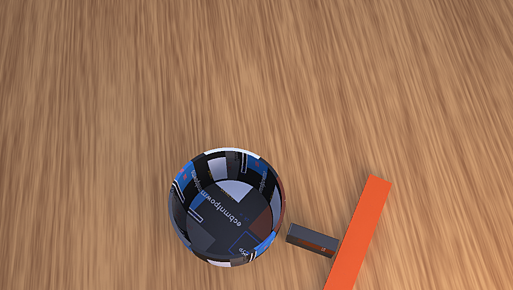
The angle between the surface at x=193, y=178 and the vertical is 5°.
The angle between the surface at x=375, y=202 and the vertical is 90°.
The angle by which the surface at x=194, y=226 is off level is 0°.
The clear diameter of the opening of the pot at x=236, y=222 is 14 cm.
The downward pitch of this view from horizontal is 64°.
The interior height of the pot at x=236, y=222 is 9 cm.
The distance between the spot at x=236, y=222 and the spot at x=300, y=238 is 10 cm.
